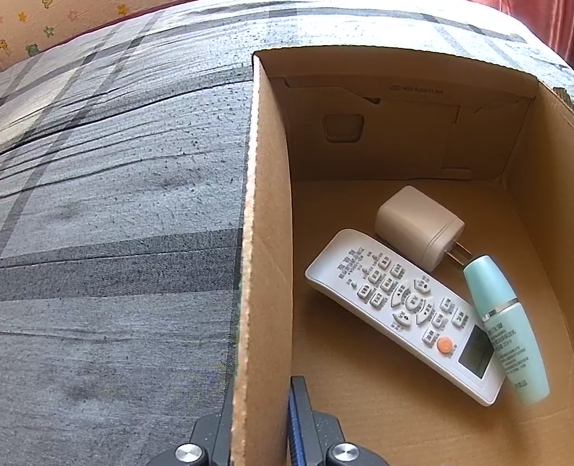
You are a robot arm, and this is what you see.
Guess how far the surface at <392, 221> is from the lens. Around 8.3 in.
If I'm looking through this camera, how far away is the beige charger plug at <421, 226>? Around 8.0 in.
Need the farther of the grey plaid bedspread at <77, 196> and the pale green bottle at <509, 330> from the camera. The grey plaid bedspread.
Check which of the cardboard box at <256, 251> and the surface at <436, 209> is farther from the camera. The surface at <436, 209>.
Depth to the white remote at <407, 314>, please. Around 6.7 in.
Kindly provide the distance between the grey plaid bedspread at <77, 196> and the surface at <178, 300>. Around 7.6 in.
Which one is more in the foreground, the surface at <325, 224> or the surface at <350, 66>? The surface at <350, 66>.
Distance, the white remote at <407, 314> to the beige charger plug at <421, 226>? Around 2.4 in.
